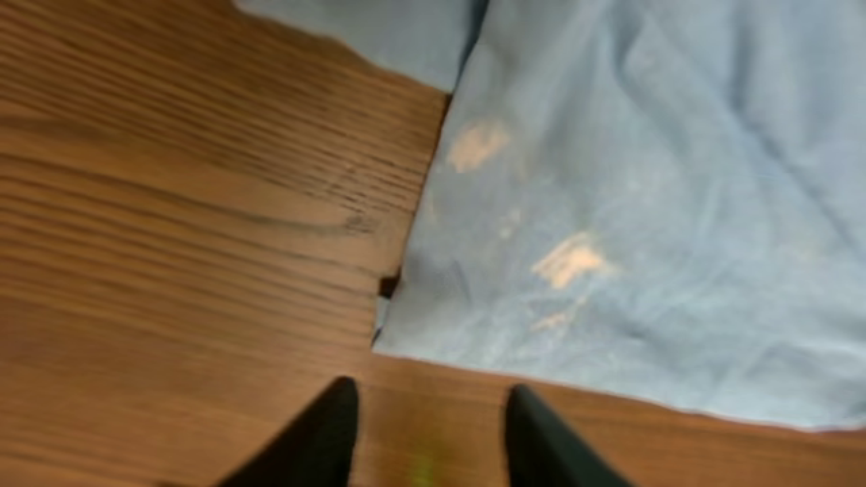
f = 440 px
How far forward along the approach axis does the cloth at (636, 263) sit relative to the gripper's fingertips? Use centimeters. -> 6.4 centimeters
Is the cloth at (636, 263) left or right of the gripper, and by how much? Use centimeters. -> 7.1 centimeters to the right
